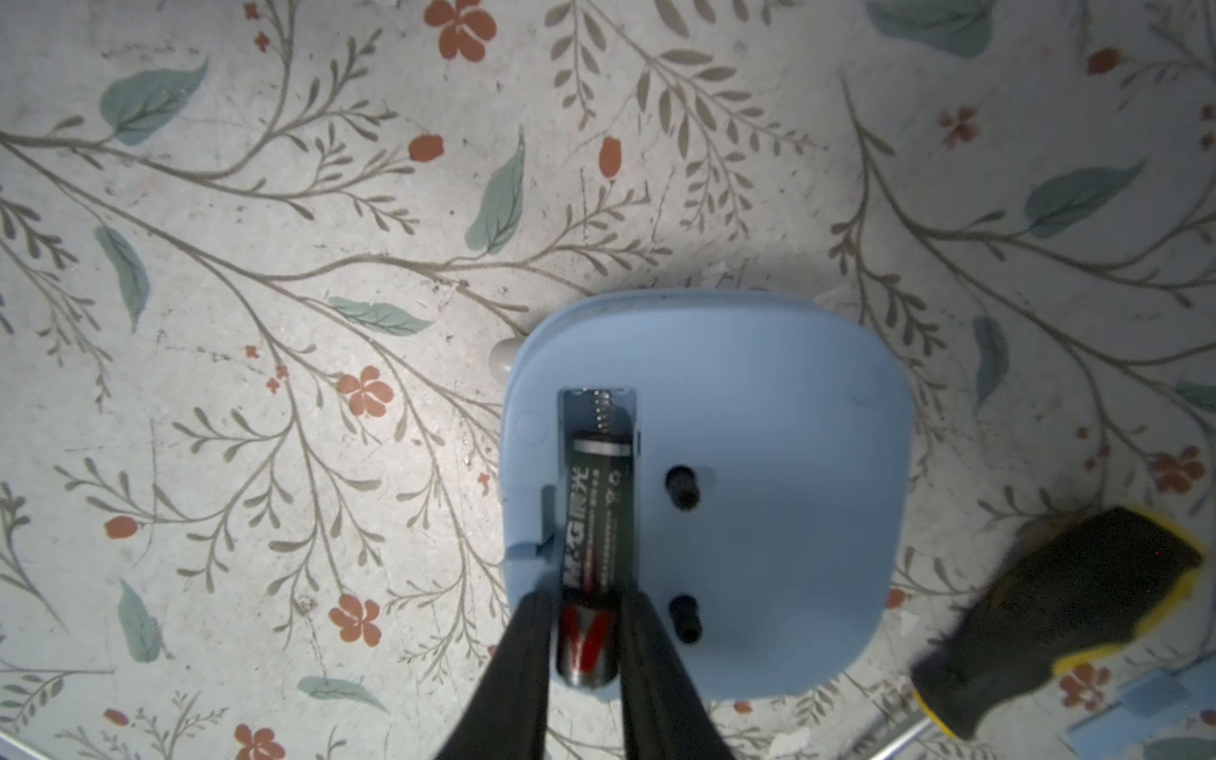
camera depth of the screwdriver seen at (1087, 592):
12 centimetres
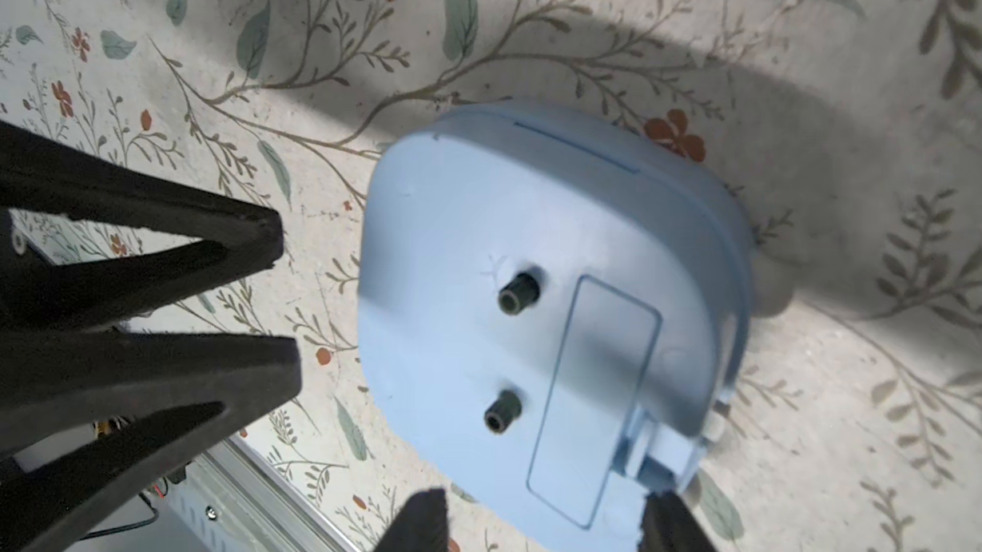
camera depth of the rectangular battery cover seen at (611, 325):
10 centimetres
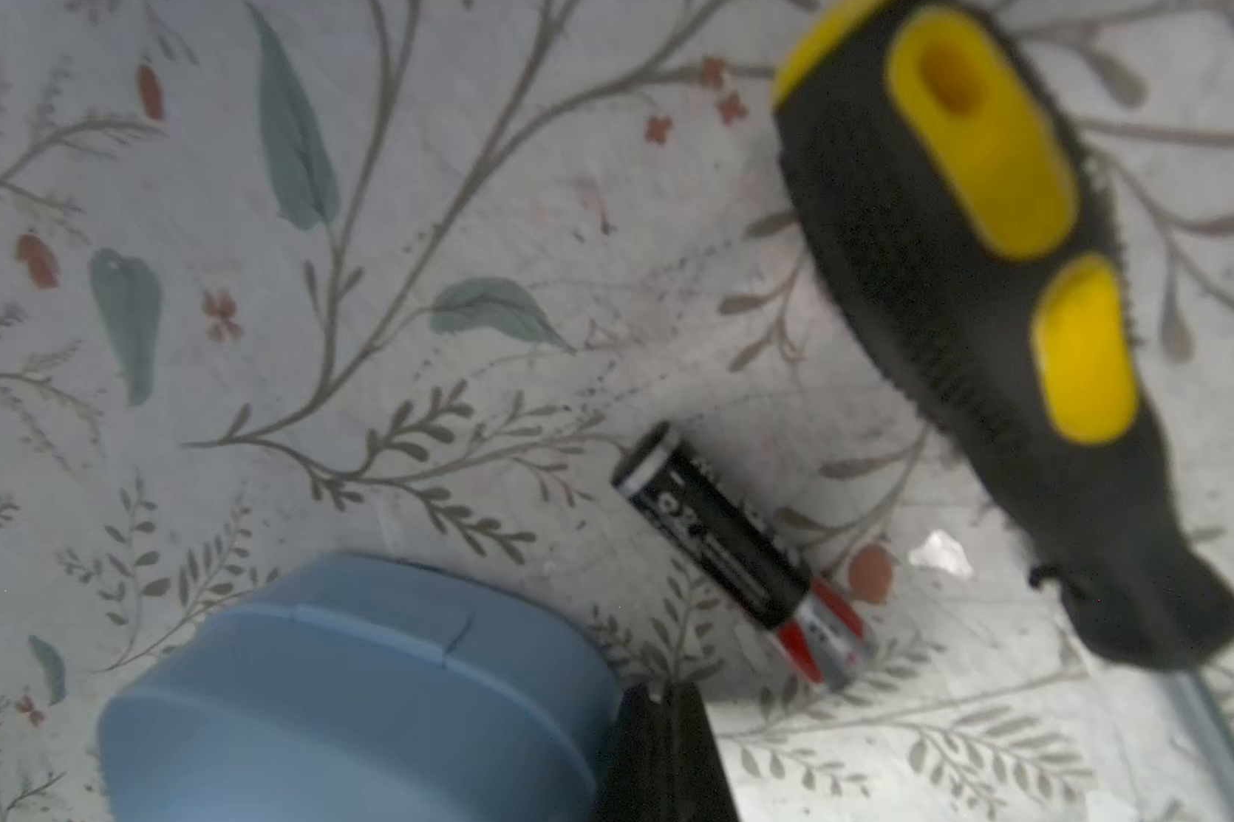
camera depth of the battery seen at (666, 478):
7 centimetres
